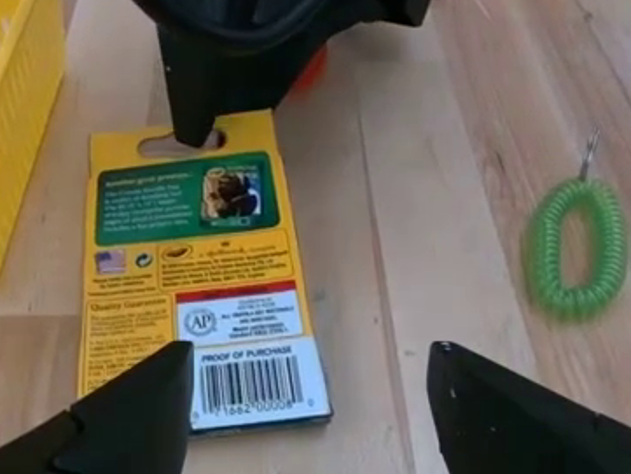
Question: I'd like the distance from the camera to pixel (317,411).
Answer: 16.1 cm.

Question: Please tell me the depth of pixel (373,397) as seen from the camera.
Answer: 17.4 cm.

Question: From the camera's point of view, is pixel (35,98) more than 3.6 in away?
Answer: Yes.

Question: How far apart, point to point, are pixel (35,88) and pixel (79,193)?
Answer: 4.1 cm.

